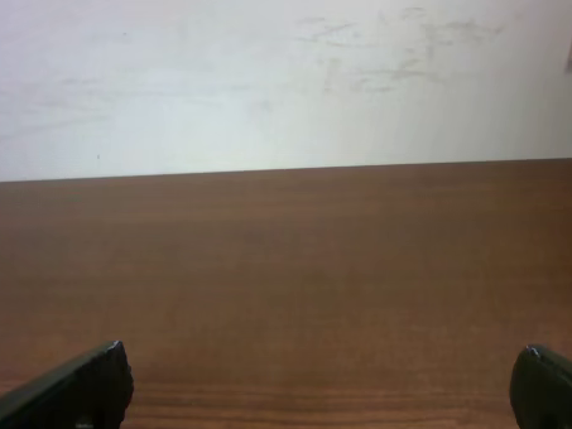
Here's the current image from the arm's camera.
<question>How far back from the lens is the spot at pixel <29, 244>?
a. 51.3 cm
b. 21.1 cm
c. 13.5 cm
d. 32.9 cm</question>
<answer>a</answer>
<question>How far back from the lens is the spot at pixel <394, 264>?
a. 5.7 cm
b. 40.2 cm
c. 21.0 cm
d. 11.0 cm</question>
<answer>b</answer>
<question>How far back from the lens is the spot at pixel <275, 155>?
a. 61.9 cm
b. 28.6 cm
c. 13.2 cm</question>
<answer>a</answer>
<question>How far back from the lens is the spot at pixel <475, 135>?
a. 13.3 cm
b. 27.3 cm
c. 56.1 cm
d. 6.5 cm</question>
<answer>c</answer>
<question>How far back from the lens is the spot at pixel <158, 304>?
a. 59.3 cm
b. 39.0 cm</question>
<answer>b</answer>
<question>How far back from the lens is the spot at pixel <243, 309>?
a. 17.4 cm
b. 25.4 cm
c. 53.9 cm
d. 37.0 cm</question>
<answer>d</answer>
